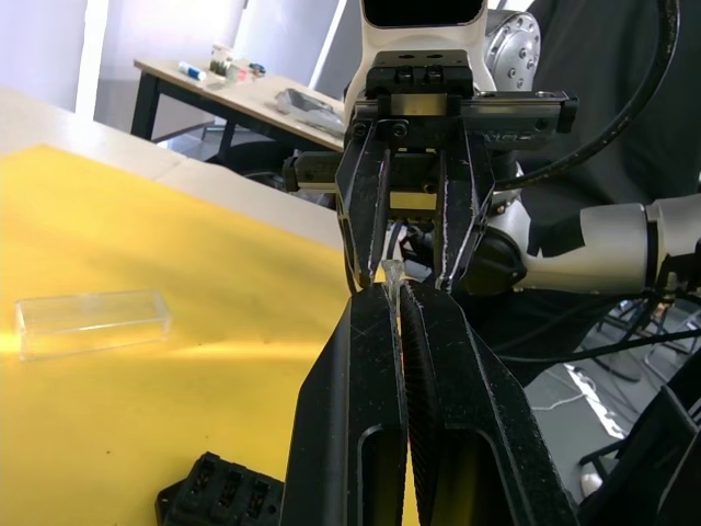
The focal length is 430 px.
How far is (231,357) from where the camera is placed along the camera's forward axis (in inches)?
13.54

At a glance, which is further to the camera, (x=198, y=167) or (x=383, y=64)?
(x=198, y=167)

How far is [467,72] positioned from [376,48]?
3.8 centimetres

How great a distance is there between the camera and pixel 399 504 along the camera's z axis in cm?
6.2

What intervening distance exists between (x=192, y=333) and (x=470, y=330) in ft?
1.04

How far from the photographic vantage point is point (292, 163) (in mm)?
187

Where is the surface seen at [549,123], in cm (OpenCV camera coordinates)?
(7.4, -5.1, 15.7)

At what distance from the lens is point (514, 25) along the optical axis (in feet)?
0.76

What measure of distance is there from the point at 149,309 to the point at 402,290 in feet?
1.03

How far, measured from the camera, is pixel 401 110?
0.497 ft

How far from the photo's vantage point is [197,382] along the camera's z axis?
31.1cm

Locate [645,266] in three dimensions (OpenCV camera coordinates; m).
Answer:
(0.210, 0.004, 0.298)

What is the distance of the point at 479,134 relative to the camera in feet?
0.51

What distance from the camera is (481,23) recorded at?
0.15 m

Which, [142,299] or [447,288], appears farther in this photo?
[142,299]

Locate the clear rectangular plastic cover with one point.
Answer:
(94, 321)

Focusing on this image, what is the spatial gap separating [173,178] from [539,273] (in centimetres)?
52.2

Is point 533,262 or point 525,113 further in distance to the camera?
point 533,262
